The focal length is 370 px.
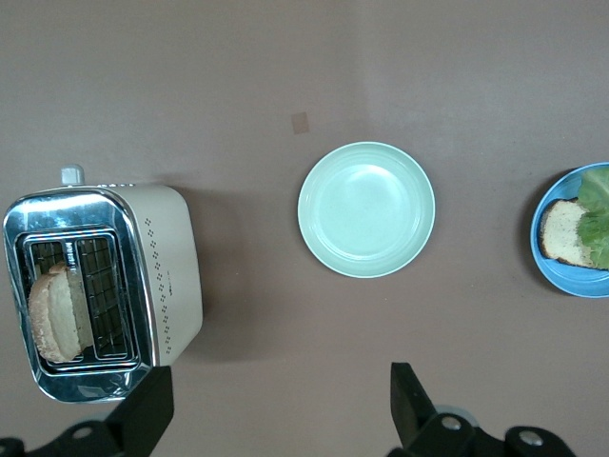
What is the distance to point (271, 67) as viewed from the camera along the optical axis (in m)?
0.54

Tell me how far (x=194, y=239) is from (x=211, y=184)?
90 mm

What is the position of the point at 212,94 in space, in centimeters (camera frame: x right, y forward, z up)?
(-14.0, 54.4, 20.4)

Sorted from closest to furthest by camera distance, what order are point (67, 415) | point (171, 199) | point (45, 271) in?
point (45, 271), point (171, 199), point (67, 415)

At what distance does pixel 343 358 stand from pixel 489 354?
9.19 inches

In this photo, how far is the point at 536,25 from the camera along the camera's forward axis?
51.5cm

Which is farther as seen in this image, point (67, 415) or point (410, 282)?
point (67, 415)

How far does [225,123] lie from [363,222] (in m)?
0.25

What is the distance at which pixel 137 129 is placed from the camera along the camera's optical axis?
1.819 ft

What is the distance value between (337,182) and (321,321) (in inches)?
8.66

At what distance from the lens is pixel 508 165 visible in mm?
542

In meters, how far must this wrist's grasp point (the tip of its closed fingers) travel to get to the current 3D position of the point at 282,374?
0.47

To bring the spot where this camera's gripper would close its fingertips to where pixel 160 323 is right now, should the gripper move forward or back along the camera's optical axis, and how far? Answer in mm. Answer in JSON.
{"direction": "forward", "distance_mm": 262}

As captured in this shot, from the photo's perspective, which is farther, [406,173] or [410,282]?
[410,282]

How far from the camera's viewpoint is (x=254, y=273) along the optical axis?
1.901ft

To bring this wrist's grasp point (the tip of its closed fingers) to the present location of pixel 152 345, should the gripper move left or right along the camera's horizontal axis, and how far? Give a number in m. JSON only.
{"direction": "left", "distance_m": 0.165}

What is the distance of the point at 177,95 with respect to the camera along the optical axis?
546mm

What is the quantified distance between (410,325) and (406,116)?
0.32 m

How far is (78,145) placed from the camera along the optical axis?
56.1 centimetres

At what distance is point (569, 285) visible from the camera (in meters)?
0.55

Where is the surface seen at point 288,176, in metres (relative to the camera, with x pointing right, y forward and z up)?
(-0.028, 0.556, 0.084)

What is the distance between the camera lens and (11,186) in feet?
1.88

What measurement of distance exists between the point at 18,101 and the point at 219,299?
1.404 feet

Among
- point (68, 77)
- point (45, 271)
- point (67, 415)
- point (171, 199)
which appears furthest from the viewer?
point (67, 415)

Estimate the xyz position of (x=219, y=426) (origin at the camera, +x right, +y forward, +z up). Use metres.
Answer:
(-0.149, 0.619, -0.327)

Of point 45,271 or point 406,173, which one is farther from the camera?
point 406,173

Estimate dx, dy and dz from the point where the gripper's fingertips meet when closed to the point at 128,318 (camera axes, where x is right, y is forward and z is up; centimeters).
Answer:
(-18.9, 24.4, -3.3)
